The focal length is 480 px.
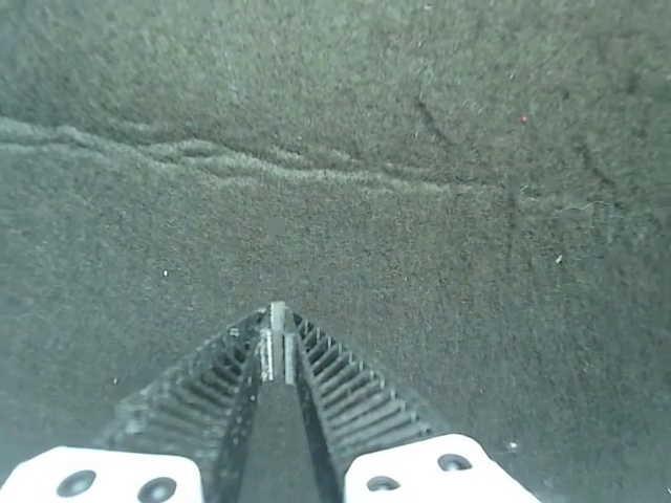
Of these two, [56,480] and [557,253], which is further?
[557,253]

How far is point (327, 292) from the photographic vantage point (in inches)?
7.48

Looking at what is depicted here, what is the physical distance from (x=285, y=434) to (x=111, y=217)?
0.365 ft

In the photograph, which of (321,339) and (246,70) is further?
(246,70)

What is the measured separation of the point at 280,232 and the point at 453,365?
0.292ft

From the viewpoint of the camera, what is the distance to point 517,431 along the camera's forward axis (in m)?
0.201

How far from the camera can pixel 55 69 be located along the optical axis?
0.550 ft

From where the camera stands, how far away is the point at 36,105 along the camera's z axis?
170 millimetres

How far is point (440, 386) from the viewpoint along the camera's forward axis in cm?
19.7

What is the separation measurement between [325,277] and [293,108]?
6.6 cm

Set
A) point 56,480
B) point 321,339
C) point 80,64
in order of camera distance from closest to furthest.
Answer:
point 56,480 < point 321,339 < point 80,64

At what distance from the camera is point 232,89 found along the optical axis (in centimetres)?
17.3

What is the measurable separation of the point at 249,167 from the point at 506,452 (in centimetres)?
15.9

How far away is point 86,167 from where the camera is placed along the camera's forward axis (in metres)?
0.177

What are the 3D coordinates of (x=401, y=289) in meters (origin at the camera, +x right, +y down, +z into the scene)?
(0.031, 0.018, 0.190)

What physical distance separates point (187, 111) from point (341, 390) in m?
0.121

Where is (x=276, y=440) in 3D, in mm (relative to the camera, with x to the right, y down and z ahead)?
(-19, 82, 199)

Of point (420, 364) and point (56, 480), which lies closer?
point (56, 480)

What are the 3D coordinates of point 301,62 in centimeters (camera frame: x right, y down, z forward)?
(-0.8, -6.6, 17.4)

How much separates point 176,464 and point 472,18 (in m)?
0.172

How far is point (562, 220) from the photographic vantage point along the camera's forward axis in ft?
0.611

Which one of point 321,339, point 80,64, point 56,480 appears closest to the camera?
point 56,480

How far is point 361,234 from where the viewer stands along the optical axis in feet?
0.612
